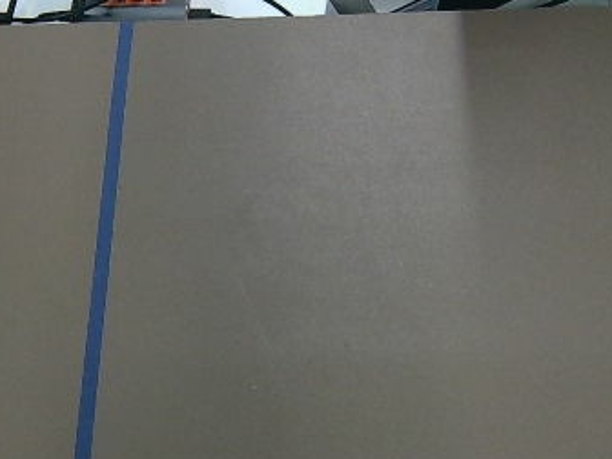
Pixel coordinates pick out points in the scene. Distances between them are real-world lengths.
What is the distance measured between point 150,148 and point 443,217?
197mm

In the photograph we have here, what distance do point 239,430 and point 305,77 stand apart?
0.240 meters

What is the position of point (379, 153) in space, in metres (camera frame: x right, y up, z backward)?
(0.048, 0.049, -0.553)

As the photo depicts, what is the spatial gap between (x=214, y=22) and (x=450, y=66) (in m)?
0.166

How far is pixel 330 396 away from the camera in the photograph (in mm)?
497

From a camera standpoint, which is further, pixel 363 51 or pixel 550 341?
pixel 363 51

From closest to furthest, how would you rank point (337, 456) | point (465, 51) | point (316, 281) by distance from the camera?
point (337, 456) < point (316, 281) < point (465, 51)

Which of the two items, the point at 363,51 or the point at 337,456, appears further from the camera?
the point at 363,51

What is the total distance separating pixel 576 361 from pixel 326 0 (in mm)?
368

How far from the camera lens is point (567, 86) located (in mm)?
567

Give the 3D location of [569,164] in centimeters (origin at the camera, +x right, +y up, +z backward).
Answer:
(16.6, 4.1, -54.7)

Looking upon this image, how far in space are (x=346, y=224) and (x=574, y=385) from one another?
0.164 m

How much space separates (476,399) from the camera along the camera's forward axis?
0.495 metres

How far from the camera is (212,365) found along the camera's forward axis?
505mm

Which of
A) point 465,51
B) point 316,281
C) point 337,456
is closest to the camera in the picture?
point 337,456

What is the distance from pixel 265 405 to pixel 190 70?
0.236 metres

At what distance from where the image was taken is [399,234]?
533 mm

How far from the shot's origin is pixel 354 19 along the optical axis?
23.21 inches

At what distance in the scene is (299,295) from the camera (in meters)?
0.519

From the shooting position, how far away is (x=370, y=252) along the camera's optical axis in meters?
0.529

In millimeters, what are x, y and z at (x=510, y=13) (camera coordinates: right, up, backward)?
(139, 147, -587)

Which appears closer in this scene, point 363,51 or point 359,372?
point 359,372

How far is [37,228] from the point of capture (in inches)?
21.19
